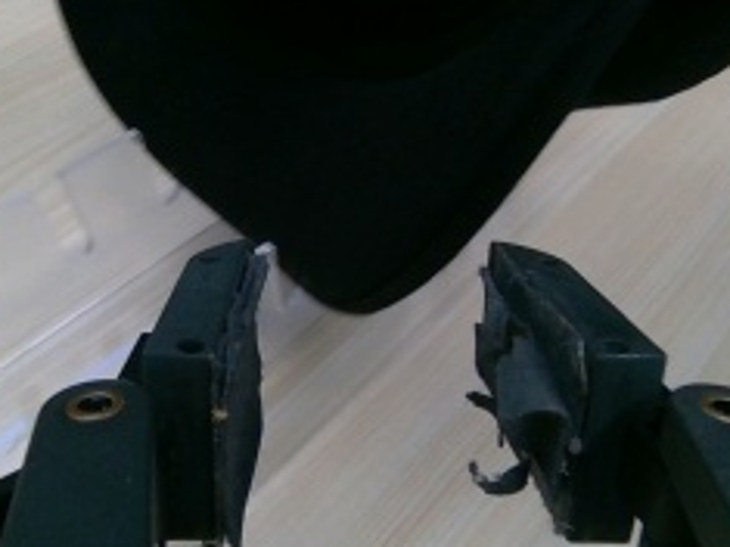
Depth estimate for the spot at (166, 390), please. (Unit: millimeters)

74mm

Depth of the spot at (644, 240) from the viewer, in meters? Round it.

0.30m

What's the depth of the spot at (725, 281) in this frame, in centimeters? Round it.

30cm

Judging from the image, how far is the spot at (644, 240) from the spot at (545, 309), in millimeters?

235mm

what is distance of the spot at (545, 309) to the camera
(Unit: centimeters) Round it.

9cm

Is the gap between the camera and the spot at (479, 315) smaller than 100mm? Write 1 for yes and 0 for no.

0

